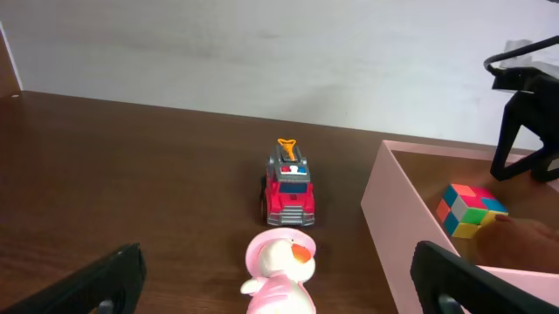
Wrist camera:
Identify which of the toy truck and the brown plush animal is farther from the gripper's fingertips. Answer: brown plush animal
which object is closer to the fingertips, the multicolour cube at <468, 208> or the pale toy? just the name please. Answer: pale toy
